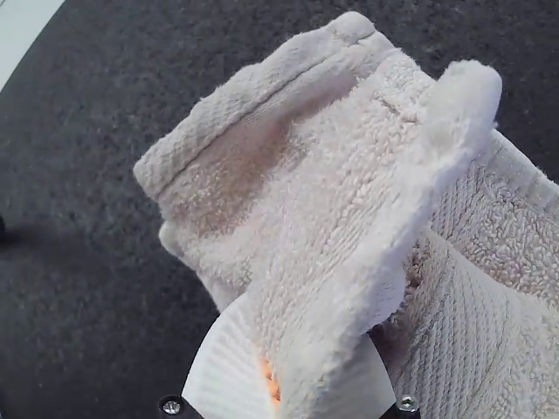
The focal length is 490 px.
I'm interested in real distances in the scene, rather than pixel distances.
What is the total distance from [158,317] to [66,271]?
0.07 metres

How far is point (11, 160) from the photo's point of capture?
281mm

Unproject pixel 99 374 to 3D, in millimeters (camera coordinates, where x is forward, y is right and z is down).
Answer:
(207, -91, 75)

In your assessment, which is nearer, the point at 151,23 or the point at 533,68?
the point at 533,68

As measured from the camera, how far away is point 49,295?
23.2cm

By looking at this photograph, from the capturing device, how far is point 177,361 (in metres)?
0.19

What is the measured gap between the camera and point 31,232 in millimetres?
251

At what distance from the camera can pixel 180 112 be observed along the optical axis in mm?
213

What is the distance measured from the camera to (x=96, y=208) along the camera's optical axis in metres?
0.23

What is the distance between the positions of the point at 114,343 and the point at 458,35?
0.20m

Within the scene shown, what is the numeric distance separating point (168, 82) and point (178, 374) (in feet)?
0.45

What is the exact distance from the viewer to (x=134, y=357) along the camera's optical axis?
0.652 ft

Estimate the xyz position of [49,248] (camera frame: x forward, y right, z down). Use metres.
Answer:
(0.239, -0.132, 0.016)

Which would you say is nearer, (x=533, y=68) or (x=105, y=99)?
(x=533, y=68)

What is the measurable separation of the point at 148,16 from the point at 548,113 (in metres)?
0.22

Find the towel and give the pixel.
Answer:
[341, 201]

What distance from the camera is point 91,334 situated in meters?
0.21
